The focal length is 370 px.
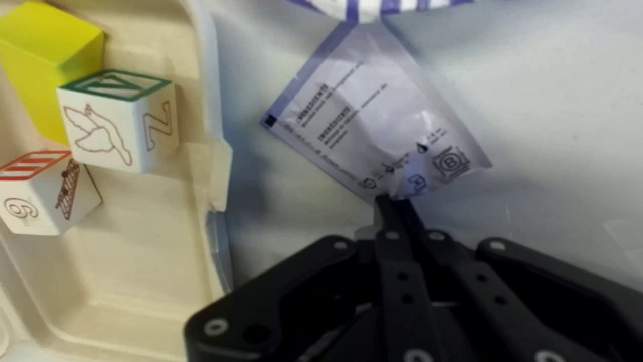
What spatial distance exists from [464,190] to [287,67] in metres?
0.095

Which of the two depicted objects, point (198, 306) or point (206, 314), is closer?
point (206, 314)

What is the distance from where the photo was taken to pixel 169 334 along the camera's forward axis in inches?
9.37

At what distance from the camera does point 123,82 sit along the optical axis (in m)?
0.145

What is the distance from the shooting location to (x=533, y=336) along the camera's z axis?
0.243 feet

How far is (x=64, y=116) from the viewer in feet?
0.447

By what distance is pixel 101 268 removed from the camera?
0.756 ft

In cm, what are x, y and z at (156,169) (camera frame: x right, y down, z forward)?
(-8.3, -0.6, 18.3)

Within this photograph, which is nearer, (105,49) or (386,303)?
(386,303)

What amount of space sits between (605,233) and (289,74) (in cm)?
15.8

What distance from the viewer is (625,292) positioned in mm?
98

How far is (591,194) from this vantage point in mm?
159

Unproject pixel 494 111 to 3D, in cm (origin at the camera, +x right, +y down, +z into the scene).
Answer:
(6.8, -2.8, 14.7)

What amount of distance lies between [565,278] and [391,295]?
0.053m

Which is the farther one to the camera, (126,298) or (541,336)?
(126,298)

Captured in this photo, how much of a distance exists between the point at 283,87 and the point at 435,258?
9.1cm

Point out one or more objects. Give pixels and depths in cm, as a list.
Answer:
- tan box (136, 262): 22.2 cm
- small grey sachet (371, 115): 14.8 cm

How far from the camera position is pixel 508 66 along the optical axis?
0.452ft
